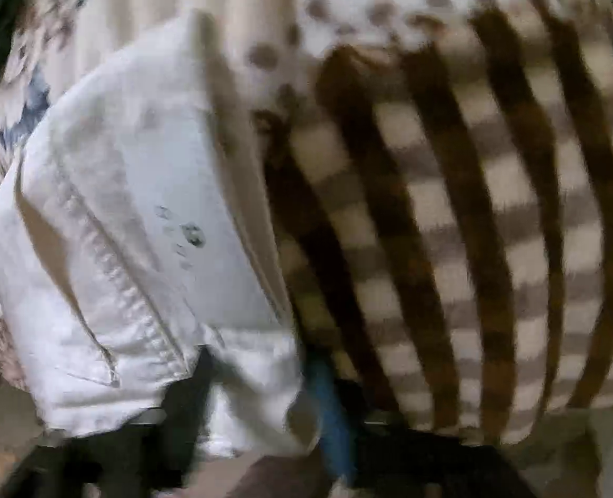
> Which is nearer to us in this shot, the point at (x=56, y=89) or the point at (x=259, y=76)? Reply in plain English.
The point at (x=259, y=76) sits closer.
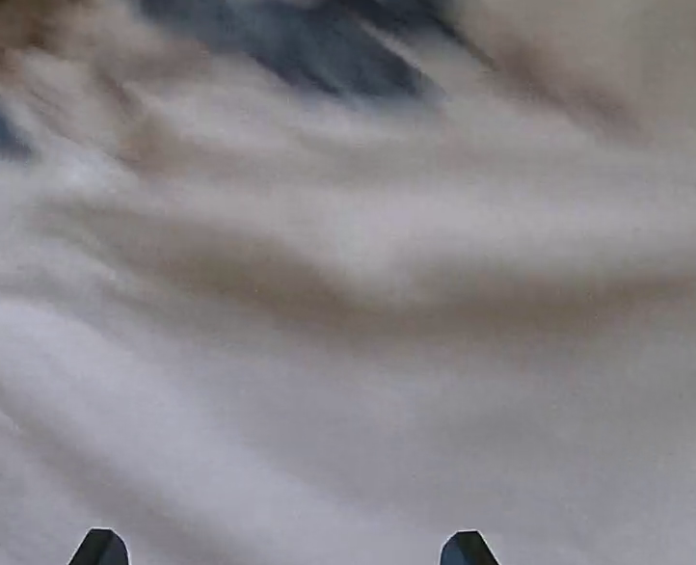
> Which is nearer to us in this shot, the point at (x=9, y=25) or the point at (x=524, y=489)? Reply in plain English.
The point at (x=524, y=489) sits closer.
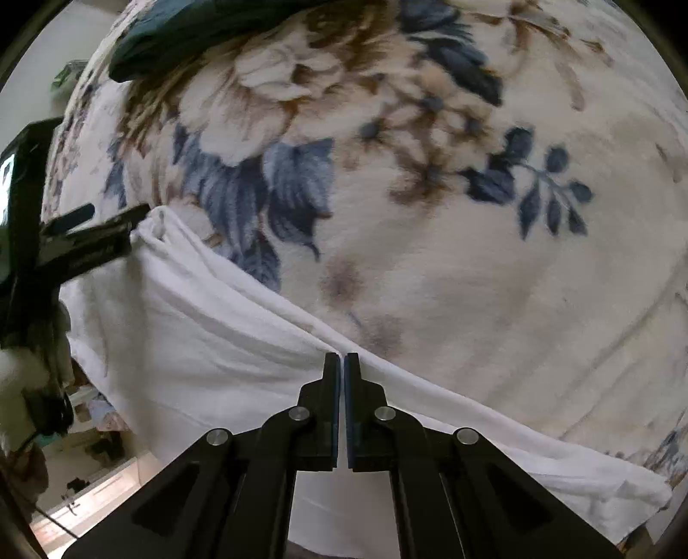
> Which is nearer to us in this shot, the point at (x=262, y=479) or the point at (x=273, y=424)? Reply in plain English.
The point at (x=262, y=479) sits closer.
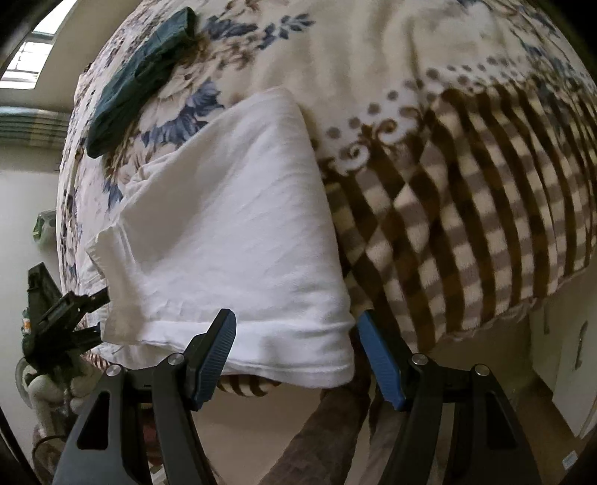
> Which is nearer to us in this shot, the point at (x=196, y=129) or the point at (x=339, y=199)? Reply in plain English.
The point at (x=339, y=199) sits closer.
